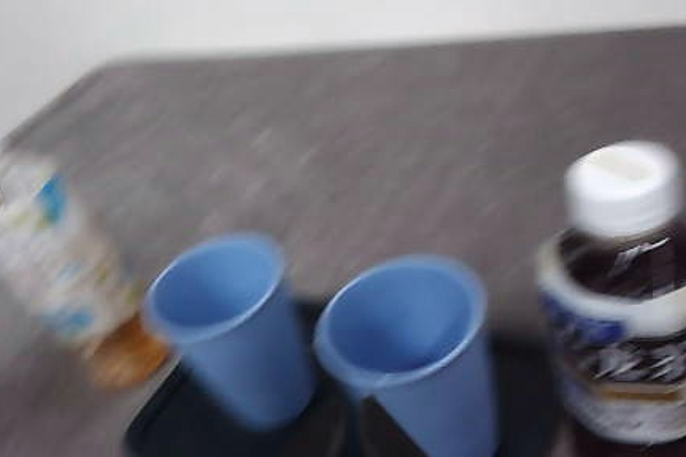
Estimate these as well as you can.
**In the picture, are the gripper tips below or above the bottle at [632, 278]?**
below

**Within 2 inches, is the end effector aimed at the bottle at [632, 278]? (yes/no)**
no

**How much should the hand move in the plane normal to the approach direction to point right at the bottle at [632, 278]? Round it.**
right by 4 inches; down by 1 inch

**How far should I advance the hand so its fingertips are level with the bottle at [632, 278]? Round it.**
5 inches

